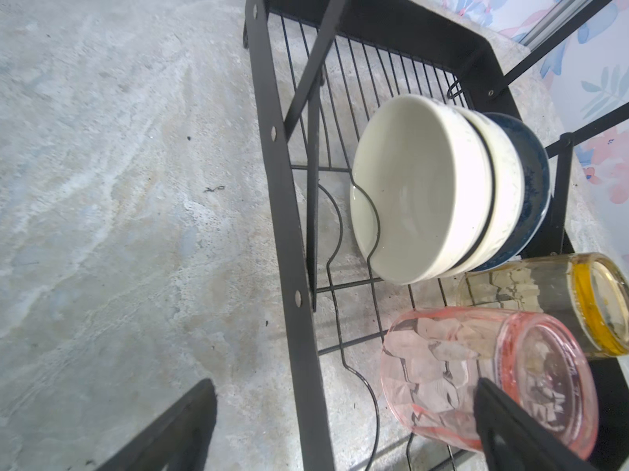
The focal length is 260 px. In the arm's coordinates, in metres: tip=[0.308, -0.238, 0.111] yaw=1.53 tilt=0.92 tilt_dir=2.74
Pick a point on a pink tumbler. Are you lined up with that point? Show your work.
Pink tumbler: pixel (447, 347)
Going straight down, the gripper lands at: (306, 383)
Gap right in the picture: about 0.073 m
Gap up in the picture: about 0.015 m
Picture right, in the arm's axes = (cos(yaw), sin(yaw)) = (cos(1.53), sin(1.53)) = (0.041, 0.999)
Picture up, in the arm's axes = (-sin(yaw), cos(yaw)) = (-0.999, 0.041)
Move = gap right * picture right + gap up * picture up = 0.073 * (0.041, 0.999) + 0.015 * (-0.999, 0.041) = (-0.012, 0.074) m
New position = tip + move = (0.308, -0.238) + (-0.012, 0.074) = (0.296, -0.164) m
Distance to move = sqrt((-0.012)^2 + 0.074^2) = 0.075 m
Lined up (within 0.02 m)? 0.075 >= 0.02, so no
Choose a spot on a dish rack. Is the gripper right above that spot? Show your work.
Dish rack: pixel (357, 53)
Going straight down, the gripper lands at: (306, 383)
Gap right in the picture: about 0.062 m
Gap up in the picture: about 0.320 m
Picture right, in the arm's axes = (cos(yaw), sin(yaw)) = (cos(1.53), sin(1.53)) = (0.041, 0.999)
Picture up, in the arm's axes = (-sin(yaw), cos(yaw)) = (-0.999, 0.041)
Move = gap right * picture right + gap up * picture up = 0.062 * (0.041, 0.999) + 0.320 * (-0.999, 0.041) = (-0.317, 0.075) m
New position = tip + move = (0.308, -0.238) + (-0.317, 0.075) = (-0.009, -0.163) m
Distance to move = sqrt((-0.317)^2 + 0.075^2) = 0.326 m
Lined up (within 0.02 m)? 0.326 >= 0.02, so no
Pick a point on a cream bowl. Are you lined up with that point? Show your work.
Cream bowl: pixel (420, 169)
Going straight down, the gripper lands at: (306, 383)
Gap right in the picture: about 0.056 m
Gap up in the picture: about 0.110 m
Picture right, in the arm's axes = (cos(yaw), sin(yaw)) = (cos(1.53), sin(1.53)) = (0.041, 0.999)
Picture up, in the arm's axes = (-sin(yaw), cos(yaw)) = (-0.999, 0.041)
Move = gap right * picture right + gap up * picture up = 0.056 * (0.041, 0.999) + 0.110 * (-0.999, 0.041) = (-0.108, 0.060) m
New position = tip + move = (0.308, -0.238) + (-0.108, 0.060) = (0.200, -0.178) m
Distance to move = sqrt((-0.108)^2 + 0.060^2) = 0.124 m
Lined up (within 0.02 m)? 0.124 >= 0.02, so no
